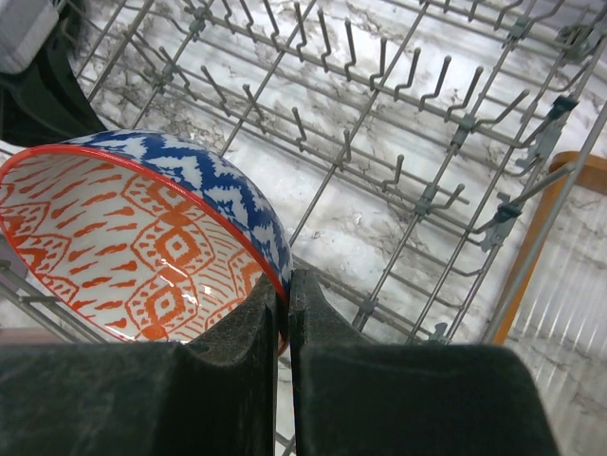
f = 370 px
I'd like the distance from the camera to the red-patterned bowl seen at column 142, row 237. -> 0.180 meters
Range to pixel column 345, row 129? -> 0.357 meters
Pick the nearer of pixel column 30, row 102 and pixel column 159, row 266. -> pixel column 159, row 266
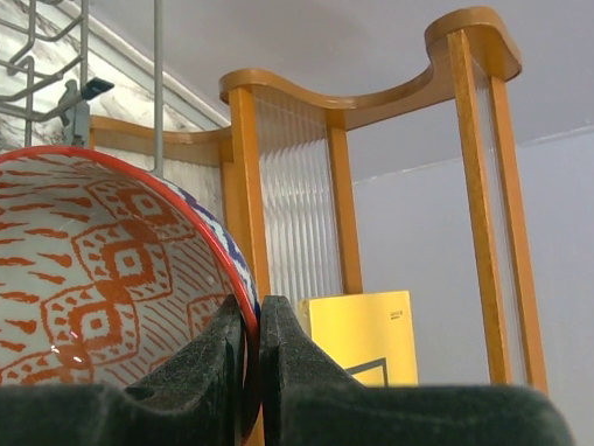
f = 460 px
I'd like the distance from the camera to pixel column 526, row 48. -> 0.418 meters
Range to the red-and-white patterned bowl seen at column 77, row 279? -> 0.172 meters
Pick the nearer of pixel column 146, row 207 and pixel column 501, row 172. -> pixel column 146, row 207
